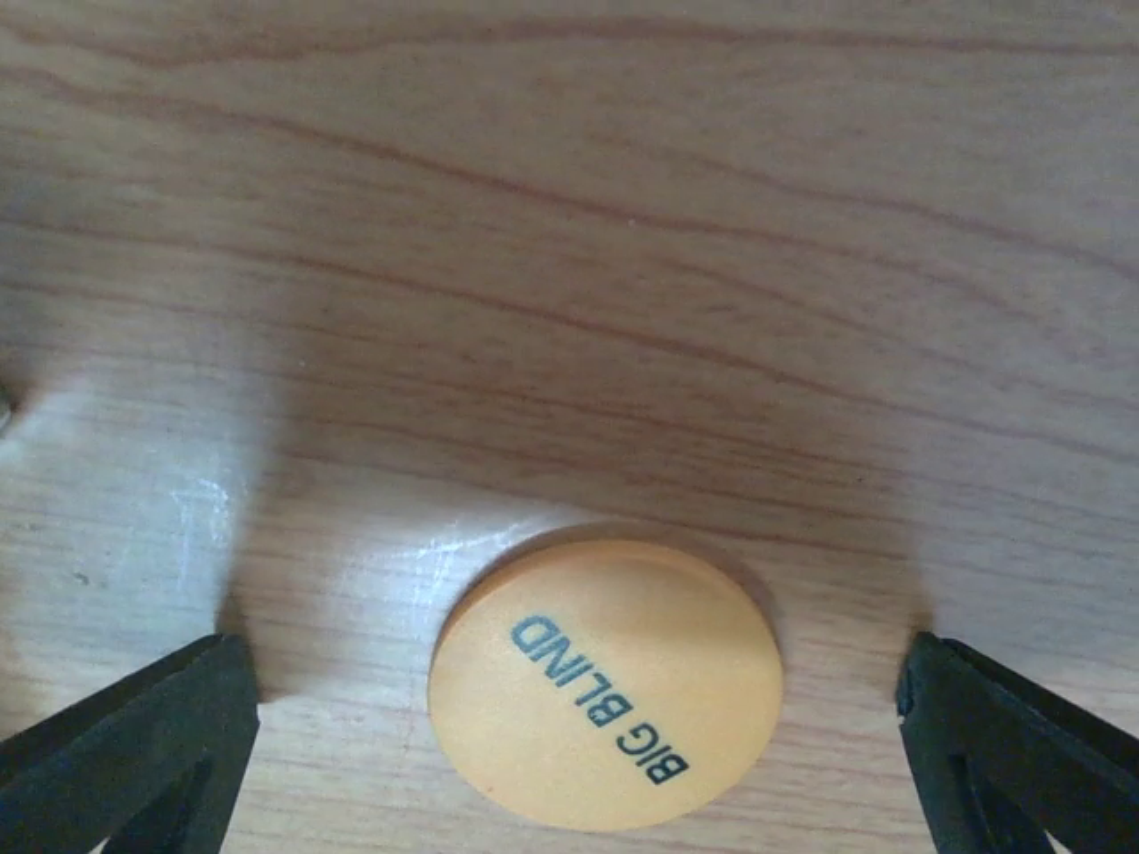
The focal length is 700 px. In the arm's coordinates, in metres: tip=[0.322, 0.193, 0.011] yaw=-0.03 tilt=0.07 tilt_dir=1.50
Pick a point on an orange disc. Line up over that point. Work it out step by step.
Orange disc: at (607, 689)
Spot straight below the gripper: (578, 673)
Error right in the picture ≈ 0.004 m
Error up in the picture ≈ -0.001 m
Picture right, in the arm's axes = (cos(yaw), sin(yaw)) = (cos(-0.03), sin(-0.03)) = (1.000, -0.030)
Picture up, in the arm's axes = (-sin(yaw), cos(yaw)) = (0.030, 1.000)
Move = error right * picture right + error up * picture up = 0.004 * (1.000, -0.030) + (-0.001) * (0.030, 1.000) = (0.004, -0.001) m
Target = tip + move = (0.322, 0.193) + (0.004, -0.001) = (0.326, 0.192) m
Distance to move = sqrt(0.004^2 + (-0.001)^2) = 0.004 m
Lined up before the move (within 0.02 m)? 0.004 < 0.02, so yes
